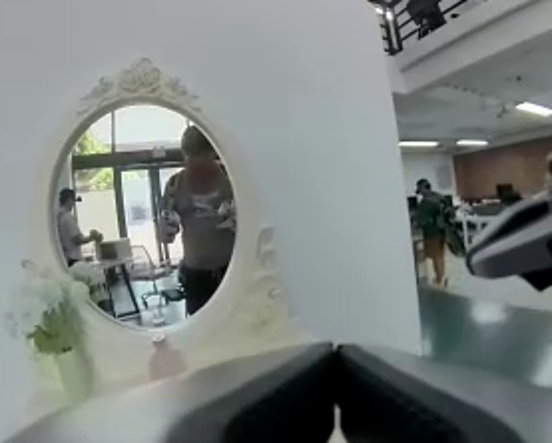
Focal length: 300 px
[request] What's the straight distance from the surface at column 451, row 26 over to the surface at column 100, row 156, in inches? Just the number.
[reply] 116.8
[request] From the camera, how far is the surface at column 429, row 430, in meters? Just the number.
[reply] 0.062
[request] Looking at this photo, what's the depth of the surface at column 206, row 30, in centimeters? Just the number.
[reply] 76.2
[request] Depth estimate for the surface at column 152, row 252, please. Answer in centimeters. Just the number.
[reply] 76.3
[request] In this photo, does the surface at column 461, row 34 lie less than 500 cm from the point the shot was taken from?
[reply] Yes.
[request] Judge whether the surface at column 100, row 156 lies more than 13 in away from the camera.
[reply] Yes.
